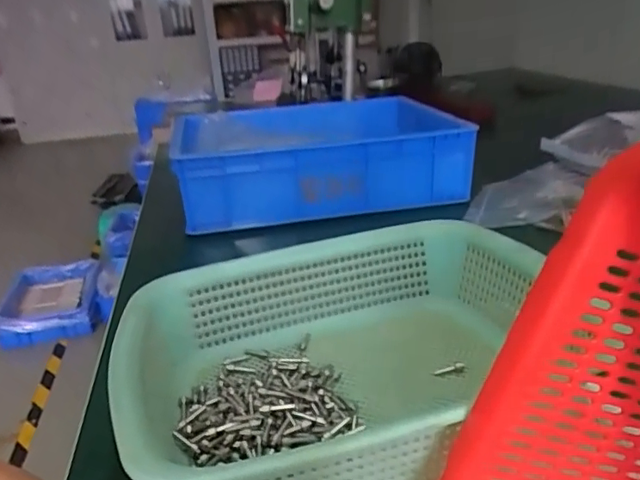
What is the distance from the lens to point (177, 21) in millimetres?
2387

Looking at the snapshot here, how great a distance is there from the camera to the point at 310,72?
100.3 cm

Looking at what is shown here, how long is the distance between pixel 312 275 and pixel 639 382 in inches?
10.13

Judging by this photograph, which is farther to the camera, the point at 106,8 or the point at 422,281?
the point at 106,8

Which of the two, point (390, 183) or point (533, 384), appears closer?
point (533, 384)

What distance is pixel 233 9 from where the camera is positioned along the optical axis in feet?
7.791

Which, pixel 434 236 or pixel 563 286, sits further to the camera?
pixel 434 236

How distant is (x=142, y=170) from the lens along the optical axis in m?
1.800

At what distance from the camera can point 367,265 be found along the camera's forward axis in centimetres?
45.6

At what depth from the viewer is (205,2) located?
231.9cm

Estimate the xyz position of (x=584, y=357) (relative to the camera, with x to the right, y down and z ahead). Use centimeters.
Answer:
(11.5, 5.1, 22.9)

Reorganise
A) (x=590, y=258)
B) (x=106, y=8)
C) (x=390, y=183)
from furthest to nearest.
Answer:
(x=106, y=8), (x=390, y=183), (x=590, y=258)

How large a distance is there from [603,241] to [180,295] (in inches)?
11.85

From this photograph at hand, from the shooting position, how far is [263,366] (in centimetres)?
41.4

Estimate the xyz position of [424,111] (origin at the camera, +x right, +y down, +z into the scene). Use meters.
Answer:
(0.152, -0.187, 0.768)

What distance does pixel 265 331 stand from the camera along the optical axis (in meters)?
0.441

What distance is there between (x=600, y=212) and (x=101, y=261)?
69.74 inches

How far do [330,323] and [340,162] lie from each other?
0.842ft

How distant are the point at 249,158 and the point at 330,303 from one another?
0.780ft

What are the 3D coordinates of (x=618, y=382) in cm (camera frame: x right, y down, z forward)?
(13.2, 6.3, 23.4)

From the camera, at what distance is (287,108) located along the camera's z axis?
84.5 centimetres

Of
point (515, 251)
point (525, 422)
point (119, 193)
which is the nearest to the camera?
point (525, 422)

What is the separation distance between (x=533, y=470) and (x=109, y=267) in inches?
62.89
